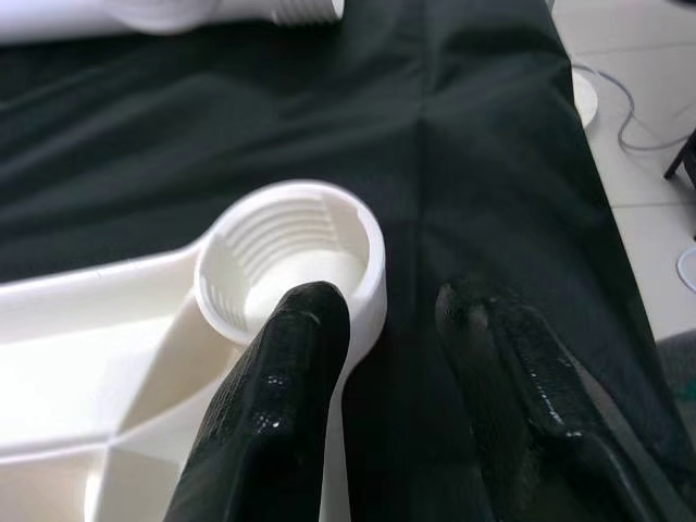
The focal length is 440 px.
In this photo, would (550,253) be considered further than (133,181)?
No

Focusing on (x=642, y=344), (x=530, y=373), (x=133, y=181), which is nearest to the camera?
(x=530, y=373)

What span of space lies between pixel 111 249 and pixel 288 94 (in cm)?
11.7

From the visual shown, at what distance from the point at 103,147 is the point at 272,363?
0.707 feet

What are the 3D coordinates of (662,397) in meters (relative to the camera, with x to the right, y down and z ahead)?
(0.094, 0.042, 0.129)

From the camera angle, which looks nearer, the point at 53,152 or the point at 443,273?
the point at 443,273

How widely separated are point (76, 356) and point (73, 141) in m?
0.134

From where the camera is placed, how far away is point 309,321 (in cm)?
7.7

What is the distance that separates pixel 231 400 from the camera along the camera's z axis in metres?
0.063

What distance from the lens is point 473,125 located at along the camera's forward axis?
0.199 m

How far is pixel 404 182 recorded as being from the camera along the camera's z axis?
0.185m

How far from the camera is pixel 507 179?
18.0cm

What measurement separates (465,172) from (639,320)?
8.5 centimetres

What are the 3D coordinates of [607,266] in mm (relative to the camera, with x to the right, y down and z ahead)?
(92, 3, 154)

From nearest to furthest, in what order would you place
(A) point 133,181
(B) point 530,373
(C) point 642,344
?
(B) point 530,373 → (C) point 642,344 → (A) point 133,181

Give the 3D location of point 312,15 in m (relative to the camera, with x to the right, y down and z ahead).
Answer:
(-0.022, -0.139, 0.248)

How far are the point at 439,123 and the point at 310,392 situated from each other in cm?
16.7

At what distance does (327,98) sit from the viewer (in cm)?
22.4

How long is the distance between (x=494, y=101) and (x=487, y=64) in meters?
0.033

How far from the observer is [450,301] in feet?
0.285

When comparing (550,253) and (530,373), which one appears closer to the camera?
(530,373)

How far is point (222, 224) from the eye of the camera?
0.463ft

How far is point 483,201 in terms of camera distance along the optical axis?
0.175m
